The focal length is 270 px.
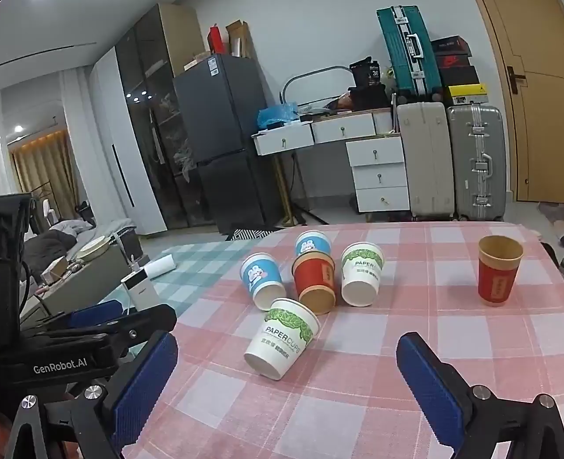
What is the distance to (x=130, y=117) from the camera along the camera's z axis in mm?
2724

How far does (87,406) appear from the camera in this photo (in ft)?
0.167

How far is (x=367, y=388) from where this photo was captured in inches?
8.82

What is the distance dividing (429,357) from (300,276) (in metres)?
0.287

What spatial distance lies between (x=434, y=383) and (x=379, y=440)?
163 mm

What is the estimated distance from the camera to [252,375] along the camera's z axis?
27.1 cm

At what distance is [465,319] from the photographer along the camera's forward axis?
26.9cm

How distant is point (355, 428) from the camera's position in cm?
18.5

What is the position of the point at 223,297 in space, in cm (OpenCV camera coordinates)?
(-10.1, 11.4, 44.2)

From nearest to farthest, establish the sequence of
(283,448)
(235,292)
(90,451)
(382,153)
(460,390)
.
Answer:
(90,451) < (460,390) < (283,448) < (235,292) < (382,153)

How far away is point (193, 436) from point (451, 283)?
396 mm

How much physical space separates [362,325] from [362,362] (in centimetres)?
6.1

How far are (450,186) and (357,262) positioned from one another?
5.199 feet

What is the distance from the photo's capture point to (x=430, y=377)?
0.072 meters

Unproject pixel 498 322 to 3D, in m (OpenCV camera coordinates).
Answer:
(0.275, 0.108, 0.242)

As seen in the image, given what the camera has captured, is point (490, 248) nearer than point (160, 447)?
No

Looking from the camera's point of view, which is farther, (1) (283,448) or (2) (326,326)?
(2) (326,326)

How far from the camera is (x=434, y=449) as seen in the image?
0.139 meters

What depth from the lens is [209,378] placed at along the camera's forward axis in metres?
0.274

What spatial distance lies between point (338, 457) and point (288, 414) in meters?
0.068

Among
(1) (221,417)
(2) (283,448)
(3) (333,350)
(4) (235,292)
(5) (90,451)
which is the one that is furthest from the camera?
(4) (235,292)

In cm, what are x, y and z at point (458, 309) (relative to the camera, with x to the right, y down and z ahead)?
(23.6, 9.9, 29.0)

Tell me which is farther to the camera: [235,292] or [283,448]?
[235,292]
